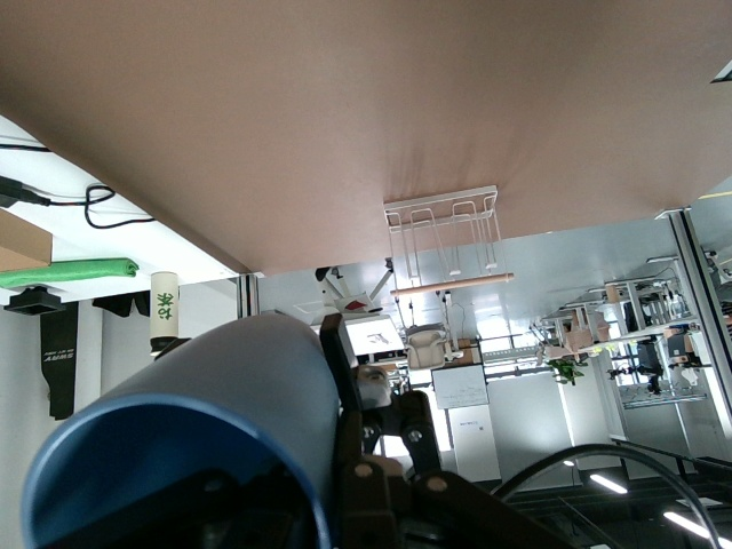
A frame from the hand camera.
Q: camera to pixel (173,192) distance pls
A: 75.6 cm
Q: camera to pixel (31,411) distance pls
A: 221.8 cm
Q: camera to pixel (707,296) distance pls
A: 112.5 cm
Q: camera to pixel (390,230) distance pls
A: 102.2 cm
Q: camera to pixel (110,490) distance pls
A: 13.2 cm
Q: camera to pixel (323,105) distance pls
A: 58.2 cm
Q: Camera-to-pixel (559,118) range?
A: 67.4 cm
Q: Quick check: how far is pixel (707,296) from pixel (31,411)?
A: 286.9 cm
